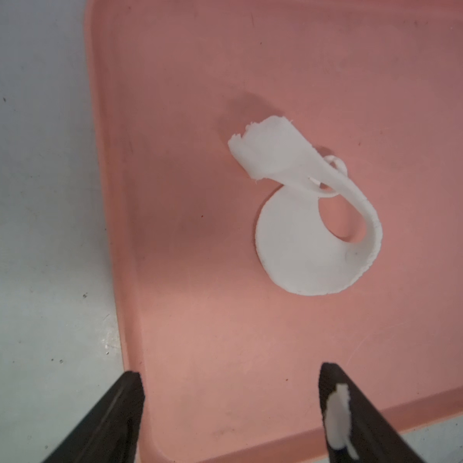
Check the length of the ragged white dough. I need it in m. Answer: 0.108 m
